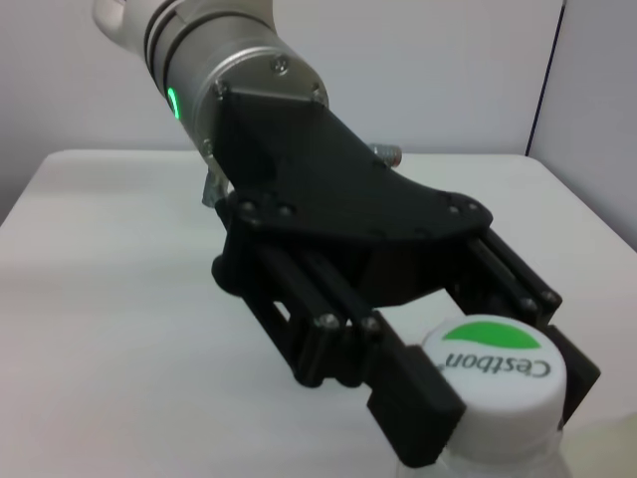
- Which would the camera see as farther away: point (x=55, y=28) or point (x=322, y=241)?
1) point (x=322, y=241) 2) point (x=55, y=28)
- 2) point (x=55, y=28)
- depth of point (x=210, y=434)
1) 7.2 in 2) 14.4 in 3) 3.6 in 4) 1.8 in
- 2) 14.4 in
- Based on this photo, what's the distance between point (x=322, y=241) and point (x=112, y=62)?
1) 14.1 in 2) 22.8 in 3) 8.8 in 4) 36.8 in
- 2) 22.8 in
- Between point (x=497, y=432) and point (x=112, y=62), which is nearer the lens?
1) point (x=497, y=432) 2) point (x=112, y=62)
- 1) point (x=497, y=432)
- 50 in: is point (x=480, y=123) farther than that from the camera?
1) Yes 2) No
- 2) No
